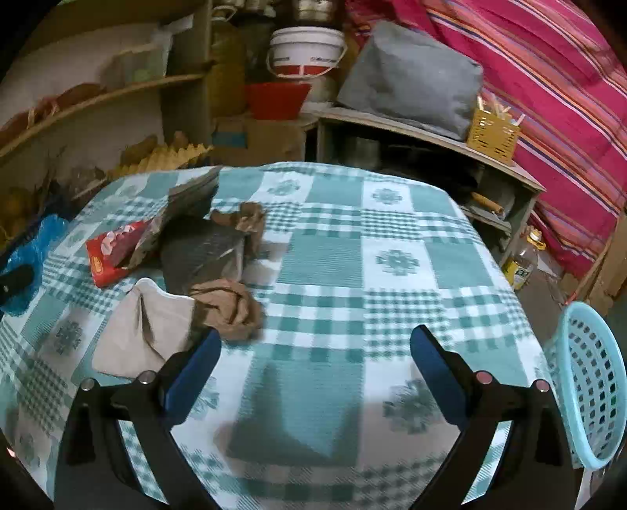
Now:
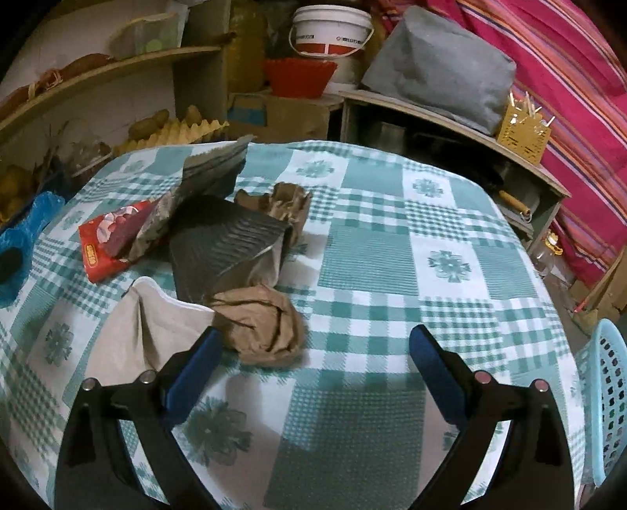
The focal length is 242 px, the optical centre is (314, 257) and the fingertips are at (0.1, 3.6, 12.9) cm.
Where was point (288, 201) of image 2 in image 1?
[251, 217]
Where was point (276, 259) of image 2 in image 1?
[238, 261]
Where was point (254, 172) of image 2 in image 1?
[231, 194]
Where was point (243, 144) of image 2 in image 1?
[215, 173]
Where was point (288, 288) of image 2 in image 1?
[251, 284]
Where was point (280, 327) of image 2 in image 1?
[238, 307]
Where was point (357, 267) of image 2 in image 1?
[311, 267]
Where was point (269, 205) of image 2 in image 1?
[237, 221]
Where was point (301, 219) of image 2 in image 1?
[258, 230]
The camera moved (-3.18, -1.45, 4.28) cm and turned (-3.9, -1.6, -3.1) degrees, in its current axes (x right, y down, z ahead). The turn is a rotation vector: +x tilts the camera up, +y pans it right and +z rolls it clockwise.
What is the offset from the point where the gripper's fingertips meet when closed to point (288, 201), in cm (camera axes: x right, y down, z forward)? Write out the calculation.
Same point in image 1: (251, 217)
Lens distortion: too large to triangulate
Estimated depth ≈ 17.5 cm
Right of the camera = (x - centre x) · depth / focal length = (288 - 314) · 17.5 / 242 = -1.9 cm
Down from the camera = (y - centre y) · depth / focal length = (201 - 257) · 17.5 / 242 = -4.0 cm
Offset = (right, down, depth) - fingertips = (-1.9, -4.0, 17.5) - (0.1, 3.6, 12.9) = (-2.0, -7.6, 4.6) cm
Would closing now pinch that exact spot? no
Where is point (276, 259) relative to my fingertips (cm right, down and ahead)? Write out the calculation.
Same point in image 1: (238, 261)
Lens distortion: too large to triangulate
Estimated depth ≈ 13.9 cm
Right of the camera = (x - centre x) · depth / focal length = (276 - 314) · 13.9 / 242 = -2.2 cm
Down from the camera = (y - centre y) · depth / focal length = (259 - 257) · 13.9 / 242 = 0.1 cm
Offset = (right, down, depth) - fingertips = (-2.2, 0.1, 13.9) - (0.1, 3.6, 12.9) = (-2.3, -3.5, 1.0) cm
Would closing now pinch that exact spot? no
